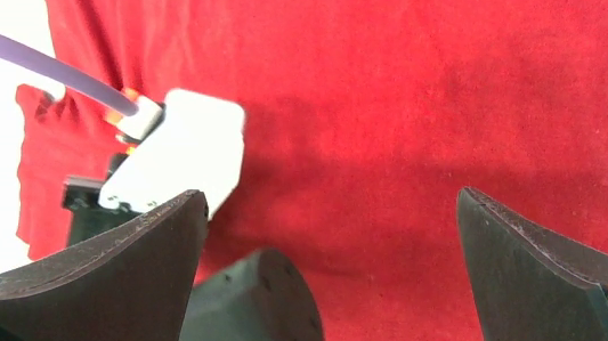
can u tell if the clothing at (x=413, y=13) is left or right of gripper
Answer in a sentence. In the photo, the clothing at (x=413, y=13) is found to the right of the gripper.
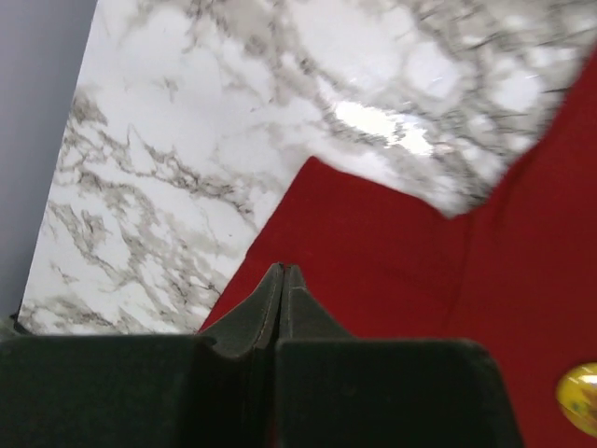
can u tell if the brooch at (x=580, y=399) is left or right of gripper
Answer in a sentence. In the photo, the brooch at (x=580, y=399) is found to the right of the gripper.
